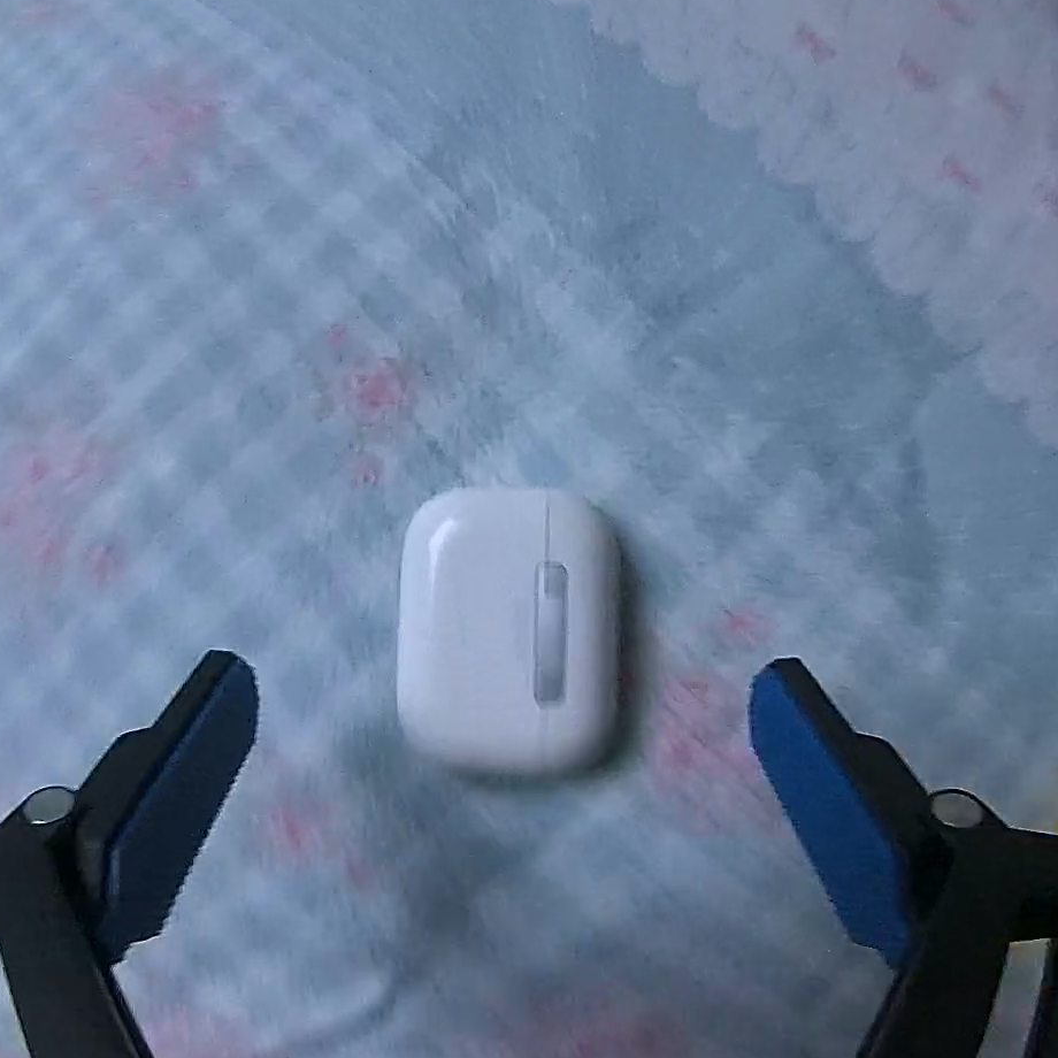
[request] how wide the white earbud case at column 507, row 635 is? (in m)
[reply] I'd say 0.042 metres.
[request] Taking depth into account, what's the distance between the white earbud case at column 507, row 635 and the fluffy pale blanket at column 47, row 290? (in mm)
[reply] approx 144 millimetres
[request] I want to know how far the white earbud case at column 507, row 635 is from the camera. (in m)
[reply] Close to 0.125 metres.
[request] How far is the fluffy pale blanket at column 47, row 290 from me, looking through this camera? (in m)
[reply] Maybe 0.151 metres.
